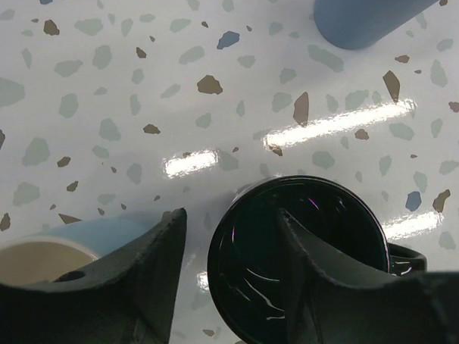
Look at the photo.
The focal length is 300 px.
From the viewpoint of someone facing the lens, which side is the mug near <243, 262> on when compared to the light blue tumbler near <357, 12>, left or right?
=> right
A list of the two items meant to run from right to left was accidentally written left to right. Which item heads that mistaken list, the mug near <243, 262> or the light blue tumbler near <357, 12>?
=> the mug
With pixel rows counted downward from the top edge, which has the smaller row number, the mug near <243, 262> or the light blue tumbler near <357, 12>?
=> the light blue tumbler
